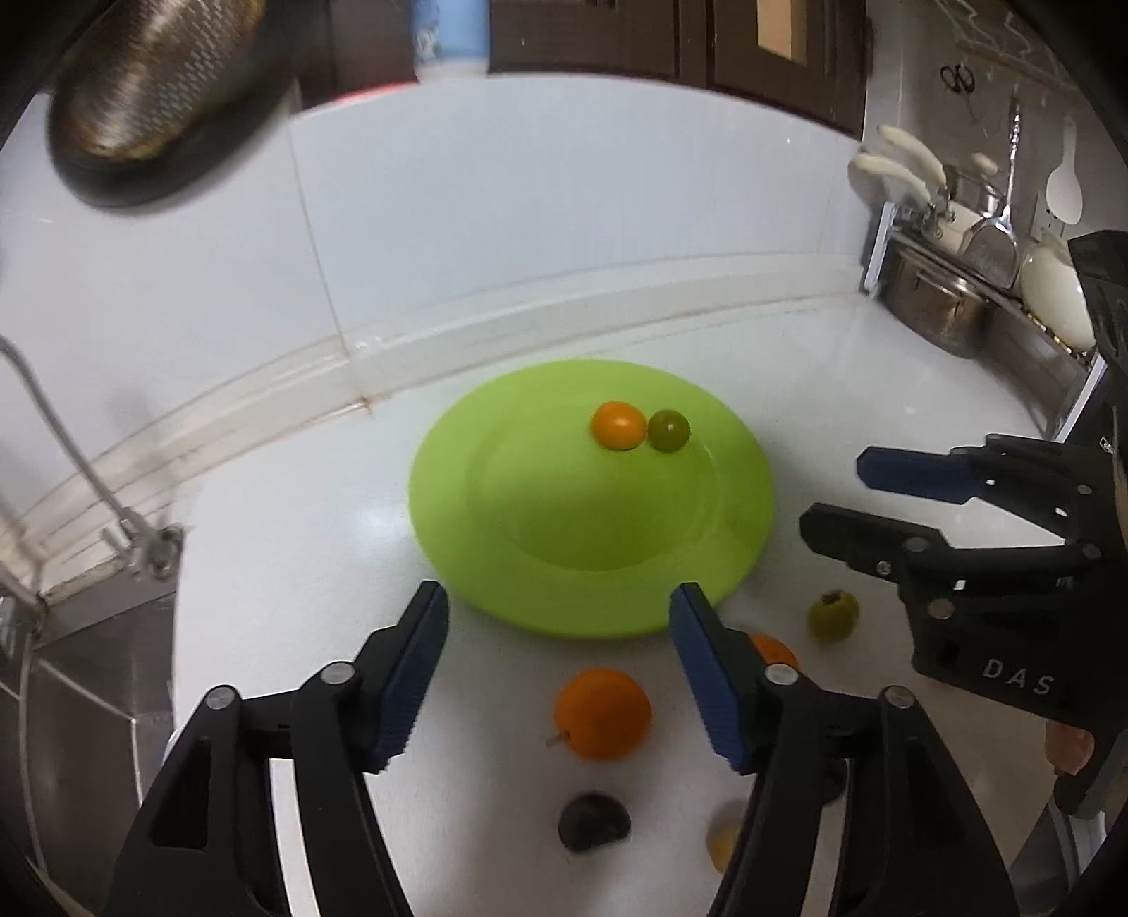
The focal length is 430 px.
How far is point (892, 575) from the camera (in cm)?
9.1
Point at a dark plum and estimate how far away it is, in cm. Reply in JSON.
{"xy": [594, 833], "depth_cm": 12.1}
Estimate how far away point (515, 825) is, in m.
0.139
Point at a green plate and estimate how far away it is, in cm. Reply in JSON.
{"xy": [494, 551], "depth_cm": 22.3}
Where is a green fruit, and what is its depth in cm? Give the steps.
Location: (668, 431)
Edges: (669, 409), (669, 453)
Size in the image = 453 - 409 = 44 px
Actual size: about 2.8 cm
Distance from the camera = focal length * actual size / size in the image = 430 * 2.8 / 44 = 27.4 cm
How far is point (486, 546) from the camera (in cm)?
22.5
